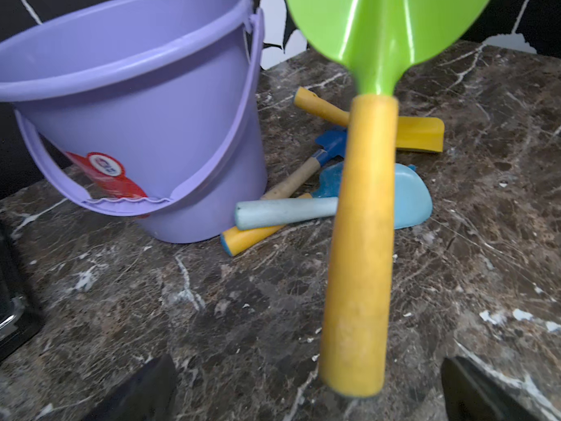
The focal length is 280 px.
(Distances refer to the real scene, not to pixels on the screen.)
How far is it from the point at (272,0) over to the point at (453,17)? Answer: About 584mm.
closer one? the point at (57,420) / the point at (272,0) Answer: The point at (57,420).
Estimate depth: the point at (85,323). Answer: About 273mm.
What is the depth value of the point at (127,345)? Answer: About 249mm.
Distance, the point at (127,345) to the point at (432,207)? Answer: About 311mm.
